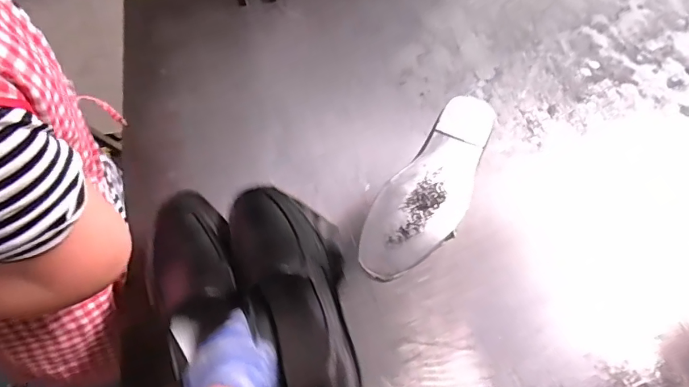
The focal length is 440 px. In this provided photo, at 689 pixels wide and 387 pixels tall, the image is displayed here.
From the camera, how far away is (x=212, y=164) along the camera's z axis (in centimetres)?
77.6

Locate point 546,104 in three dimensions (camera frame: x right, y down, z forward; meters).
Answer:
(0.374, -0.166, 0.824)

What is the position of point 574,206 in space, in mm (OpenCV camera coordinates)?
(399, 22, 770)

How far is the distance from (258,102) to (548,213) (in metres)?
0.574

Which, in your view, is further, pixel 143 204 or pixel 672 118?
pixel 672 118

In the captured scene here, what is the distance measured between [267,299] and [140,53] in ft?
2.208

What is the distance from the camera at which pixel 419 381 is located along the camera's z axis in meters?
0.565

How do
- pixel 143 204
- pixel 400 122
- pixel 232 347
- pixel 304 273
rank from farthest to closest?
pixel 400 122 → pixel 143 204 → pixel 304 273 → pixel 232 347

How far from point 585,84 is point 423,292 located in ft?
1.766

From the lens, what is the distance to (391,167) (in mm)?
748

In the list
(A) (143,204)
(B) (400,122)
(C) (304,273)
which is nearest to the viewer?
(C) (304,273)

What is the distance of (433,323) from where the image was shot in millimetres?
597

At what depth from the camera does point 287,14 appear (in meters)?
0.998

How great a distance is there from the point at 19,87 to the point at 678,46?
44.52 inches

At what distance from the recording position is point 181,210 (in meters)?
0.580

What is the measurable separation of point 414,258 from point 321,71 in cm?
56.3

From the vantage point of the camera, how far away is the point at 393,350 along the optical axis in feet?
1.901

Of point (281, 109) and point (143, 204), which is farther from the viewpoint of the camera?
point (281, 109)

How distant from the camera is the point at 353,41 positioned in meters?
0.958

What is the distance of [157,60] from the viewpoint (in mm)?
942

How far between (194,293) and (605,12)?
1025 millimetres

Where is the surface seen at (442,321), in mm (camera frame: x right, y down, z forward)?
(133, 173, 601)

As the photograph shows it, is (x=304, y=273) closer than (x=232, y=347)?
No
